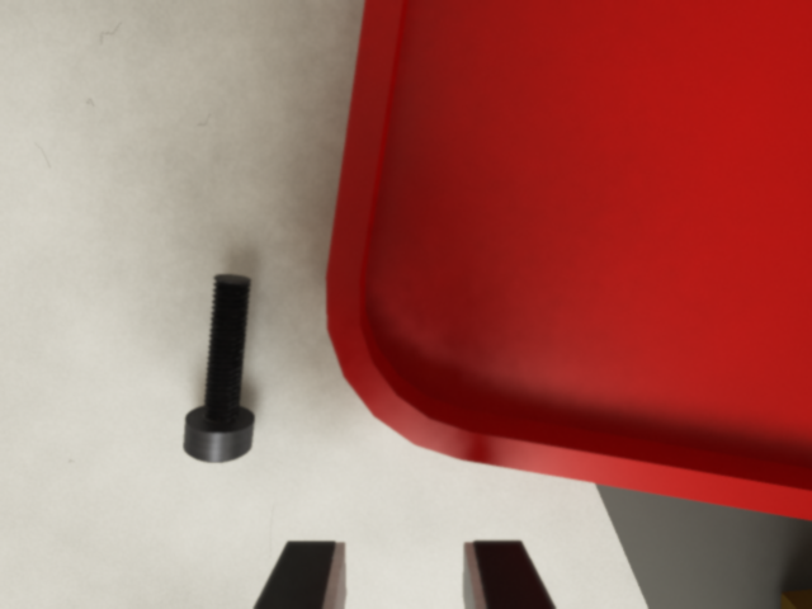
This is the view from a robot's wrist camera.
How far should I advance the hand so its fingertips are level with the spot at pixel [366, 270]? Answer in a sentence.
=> For the fingertips to be even with the spot at pixel [366, 270], the arm must advance 27 millimeters.
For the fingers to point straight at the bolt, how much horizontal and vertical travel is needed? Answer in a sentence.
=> The sideways and vertical offset from the gripper's axis to the bolt is 40 millimeters to the left and 22 millimeters up.
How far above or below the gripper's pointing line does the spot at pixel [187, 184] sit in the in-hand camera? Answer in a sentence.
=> Aligning the fingers with the spot at pixel [187, 184], as seen in the wrist camera, takes a vertical move of 72 millimeters up.
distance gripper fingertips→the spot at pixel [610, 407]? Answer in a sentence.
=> Measured at the fingertips, my distance to the spot at pixel [610, 407] is 58 millimeters.
